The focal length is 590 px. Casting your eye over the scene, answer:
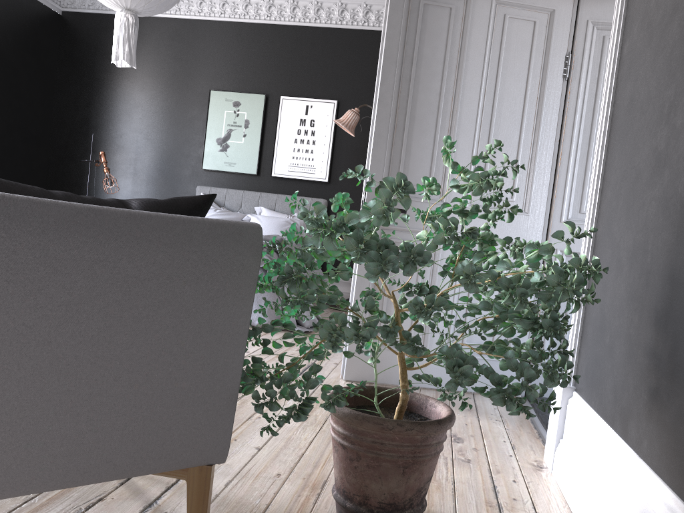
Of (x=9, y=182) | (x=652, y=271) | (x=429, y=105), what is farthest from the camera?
(x=429, y=105)

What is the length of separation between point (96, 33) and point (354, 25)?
3.62 m

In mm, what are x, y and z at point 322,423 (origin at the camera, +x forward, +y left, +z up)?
(2538, 82, -666)

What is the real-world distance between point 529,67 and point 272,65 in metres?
5.10

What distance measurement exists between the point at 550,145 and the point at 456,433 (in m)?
1.77

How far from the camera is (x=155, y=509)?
5.29 ft

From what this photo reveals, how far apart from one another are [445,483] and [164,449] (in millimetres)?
1158

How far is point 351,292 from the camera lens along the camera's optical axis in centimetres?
336

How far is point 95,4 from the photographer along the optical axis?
8.17 metres

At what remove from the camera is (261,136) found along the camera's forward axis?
782 centimetres

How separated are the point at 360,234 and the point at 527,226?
250 cm

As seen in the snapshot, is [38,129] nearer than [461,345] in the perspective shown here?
No

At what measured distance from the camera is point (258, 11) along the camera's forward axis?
780 cm

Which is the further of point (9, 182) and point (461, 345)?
point (461, 345)

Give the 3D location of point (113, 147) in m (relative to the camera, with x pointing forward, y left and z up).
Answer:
(8.23, 3.17, 1.67)

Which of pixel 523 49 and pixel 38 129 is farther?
pixel 38 129

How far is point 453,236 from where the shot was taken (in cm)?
119

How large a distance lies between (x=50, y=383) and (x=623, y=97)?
202 centimetres

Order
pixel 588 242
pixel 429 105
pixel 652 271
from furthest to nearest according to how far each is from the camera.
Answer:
pixel 429 105 > pixel 588 242 > pixel 652 271

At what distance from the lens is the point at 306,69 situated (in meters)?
7.76

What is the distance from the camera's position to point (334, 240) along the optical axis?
1.15 meters

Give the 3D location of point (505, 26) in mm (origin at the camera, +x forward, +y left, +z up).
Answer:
(3344, -926, 1366)

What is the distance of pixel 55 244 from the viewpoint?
1000mm
